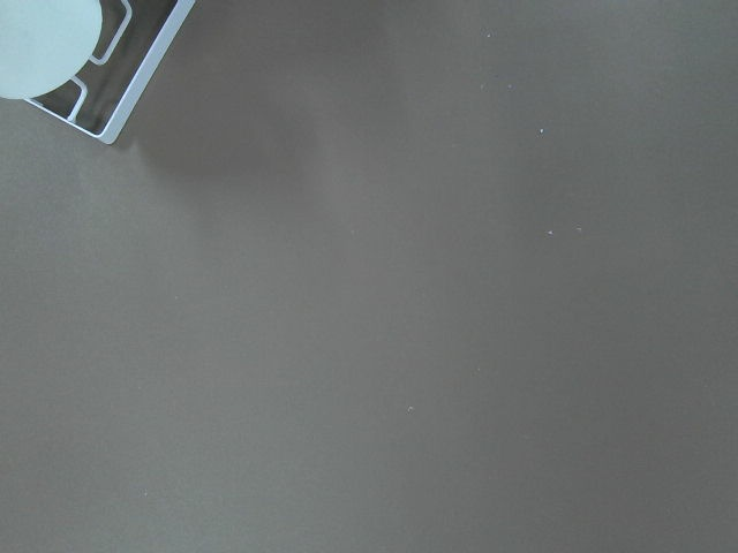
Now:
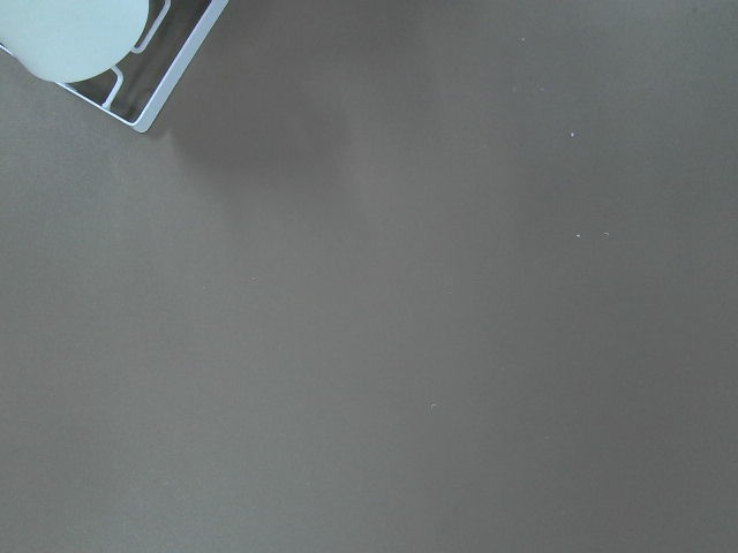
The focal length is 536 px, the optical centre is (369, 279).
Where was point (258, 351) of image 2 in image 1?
[233, 360]
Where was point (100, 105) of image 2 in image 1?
[65, 118]
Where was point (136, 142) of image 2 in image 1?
[103, 153]
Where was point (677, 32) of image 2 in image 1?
[644, 23]
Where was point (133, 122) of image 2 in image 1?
[98, 134]
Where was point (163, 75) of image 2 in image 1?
[128, 85]
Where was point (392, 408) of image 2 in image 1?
[369, 412]
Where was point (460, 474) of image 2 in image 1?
[439, 476]
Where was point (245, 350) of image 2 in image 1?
[219, 359]
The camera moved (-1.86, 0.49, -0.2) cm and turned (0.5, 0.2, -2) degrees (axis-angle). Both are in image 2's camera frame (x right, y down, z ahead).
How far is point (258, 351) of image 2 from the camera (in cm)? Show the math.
Same point in image 1: (233, 360)
Lens distortion: small
Without the rotation = (233, 360) rotated by (-0.5, -0.2, 2) degrees = (228, 360)
Shift in x = 228 - 258 = -30 px
Pixels from centre = 228 - 369 = -141 px
Depth = (focal length · move right - pixels from centre · move ahead) / shift = (536 · (-1.86) - (-141) · (-0.2)) / (-30) = (-996.96 - 28.2) / (-30) = -1025.16 / (-30) = 34.2 cm
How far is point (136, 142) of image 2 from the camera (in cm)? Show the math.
Same point in image 1: (103, 153)
Lens distortion: small
Without the rotation = (103, 153) rotated by (-0.5, -0.2, 2) degrees = (106, 148)
Shift in x = 106 - 136 = -30 px
Pixels from centre = 106 - 369 = -263 px
Depth = (focal length · move right - pixels from centre · move ahead) / shift = (536 · (-1.86) - (-263) · (-0.2)) / (-30) = (-996.96 - 52.6) / (-30) = -1049.56 / (-30) = 35.0 cm
